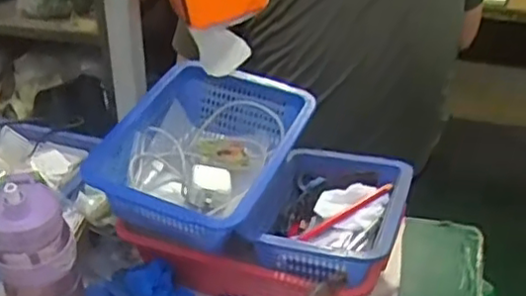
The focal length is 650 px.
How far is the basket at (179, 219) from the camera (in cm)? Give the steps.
Endpoints: (242, 72), (139, 227)
Physical size ≈ 22.5 cm
Apparent size = √((242 - 139)² + (227 - 72)²) = 186 px
Depth = focal length · physical size / apparent size = 650 · 22.5 / 186 = 78.6 cm
